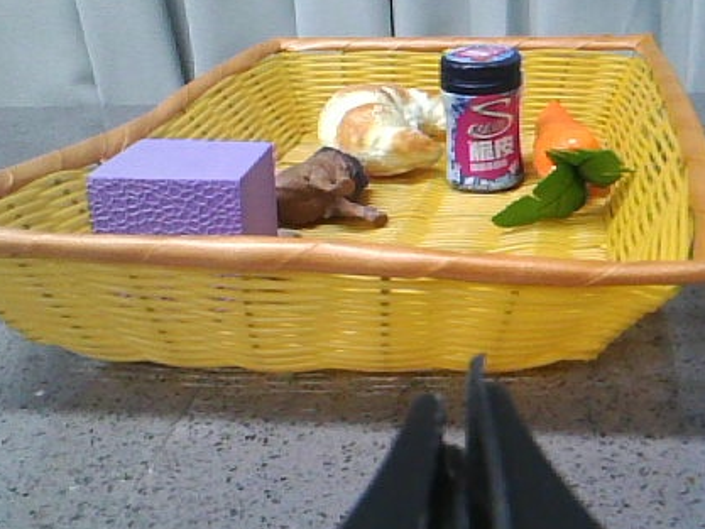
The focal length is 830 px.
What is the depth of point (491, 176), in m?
0.494
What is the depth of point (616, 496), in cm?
25.5
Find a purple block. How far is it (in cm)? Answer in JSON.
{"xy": [183, 185], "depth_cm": 32.3}
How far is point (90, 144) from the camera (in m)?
0.419
